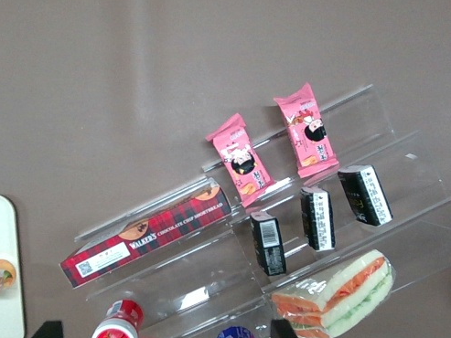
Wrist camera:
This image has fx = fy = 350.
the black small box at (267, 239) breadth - 3 centimeters
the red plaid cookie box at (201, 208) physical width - 4 centimeters
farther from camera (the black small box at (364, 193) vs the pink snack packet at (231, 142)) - The pink snack packet
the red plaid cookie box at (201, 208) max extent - 24 centimeters
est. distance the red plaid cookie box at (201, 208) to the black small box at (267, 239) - 9 centimeters
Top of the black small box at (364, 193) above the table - 14 centimeters
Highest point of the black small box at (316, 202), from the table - 14 centimeters
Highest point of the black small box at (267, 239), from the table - 14 centimeters
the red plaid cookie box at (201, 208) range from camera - 46 centimeters
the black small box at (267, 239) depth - 43 centimeters
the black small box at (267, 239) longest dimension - 8 centimeters
